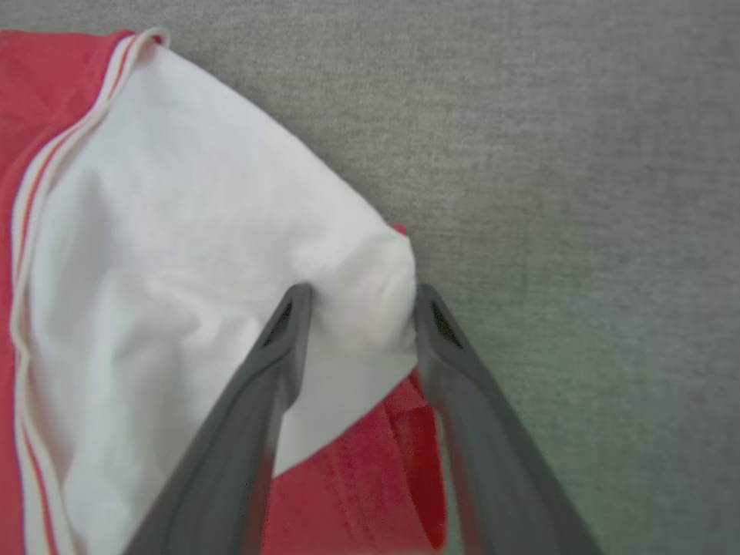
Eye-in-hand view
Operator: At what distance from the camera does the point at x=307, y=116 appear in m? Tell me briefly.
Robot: It's about 0.121 meters away.
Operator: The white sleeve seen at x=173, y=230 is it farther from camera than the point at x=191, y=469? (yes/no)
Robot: Yes.
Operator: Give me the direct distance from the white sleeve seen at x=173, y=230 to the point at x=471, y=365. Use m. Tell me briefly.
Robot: The distance is about 0.098 meters.
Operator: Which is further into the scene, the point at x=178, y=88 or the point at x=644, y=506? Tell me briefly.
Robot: That's the point at x=178, y=88.
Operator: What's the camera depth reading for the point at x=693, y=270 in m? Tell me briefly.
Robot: Looks like 0.105 meters.
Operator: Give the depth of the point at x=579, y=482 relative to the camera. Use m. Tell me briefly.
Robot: I'd estimate 0.105 meters.
